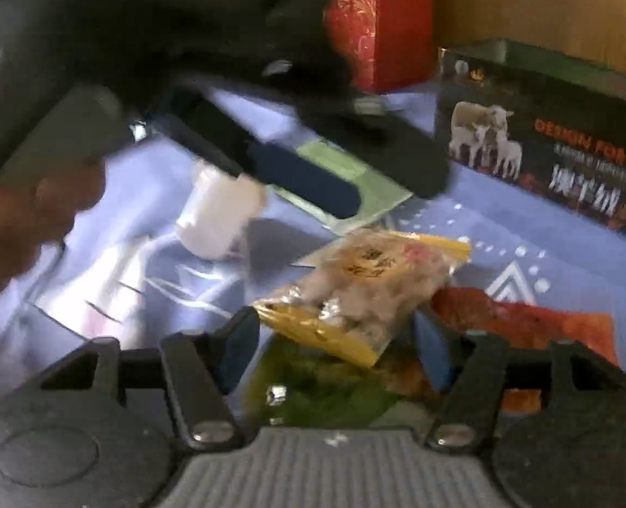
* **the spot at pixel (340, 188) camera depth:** 7.2 in
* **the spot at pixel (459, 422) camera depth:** 2.4 in
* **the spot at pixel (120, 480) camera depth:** 1.8 in
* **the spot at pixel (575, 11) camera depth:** 11.6 in
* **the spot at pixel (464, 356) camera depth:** 3.5 in
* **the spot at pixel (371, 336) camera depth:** 5.2 in
